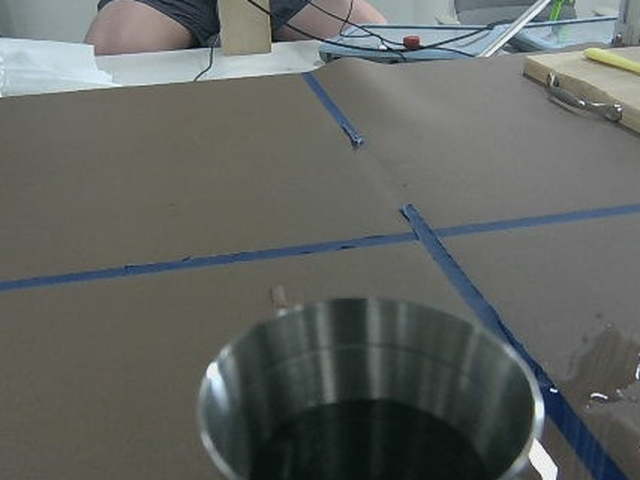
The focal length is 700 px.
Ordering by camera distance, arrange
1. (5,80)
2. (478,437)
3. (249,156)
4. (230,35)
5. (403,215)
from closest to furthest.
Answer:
1. (478,437)
2. (403,215)
3. (249,156)
4. (5,80)
5. (230,35)

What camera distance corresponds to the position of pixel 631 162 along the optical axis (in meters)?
0.48

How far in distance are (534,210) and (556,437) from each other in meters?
0.19

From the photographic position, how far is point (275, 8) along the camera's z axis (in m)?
1.56

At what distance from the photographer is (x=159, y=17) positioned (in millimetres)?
1478

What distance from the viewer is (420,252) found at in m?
0.38

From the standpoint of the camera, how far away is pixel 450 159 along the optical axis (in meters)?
0.50

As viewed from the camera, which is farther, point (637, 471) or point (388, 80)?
point (388, 80)

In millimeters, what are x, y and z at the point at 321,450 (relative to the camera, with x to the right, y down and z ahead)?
(0, 44, 147)

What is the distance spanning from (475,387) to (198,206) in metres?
0.33

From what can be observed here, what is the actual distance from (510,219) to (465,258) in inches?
2.26

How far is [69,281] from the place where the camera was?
14.46 inches

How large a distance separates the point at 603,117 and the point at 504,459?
502 mm

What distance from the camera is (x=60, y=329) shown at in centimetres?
32.8

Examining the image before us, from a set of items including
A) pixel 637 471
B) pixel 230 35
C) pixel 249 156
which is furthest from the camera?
pixel 230 35

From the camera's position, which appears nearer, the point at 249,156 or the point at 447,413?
the point at 447,413

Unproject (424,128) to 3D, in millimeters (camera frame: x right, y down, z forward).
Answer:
(86, -91, 566)

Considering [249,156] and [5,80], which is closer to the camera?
[249,156]

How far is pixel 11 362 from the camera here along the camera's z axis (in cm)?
30.7

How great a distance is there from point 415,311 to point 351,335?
14 millimetres

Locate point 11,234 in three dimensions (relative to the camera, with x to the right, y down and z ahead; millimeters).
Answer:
(-186, -3, 419)

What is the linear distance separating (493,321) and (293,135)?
290 mm

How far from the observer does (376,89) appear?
0.68 meters
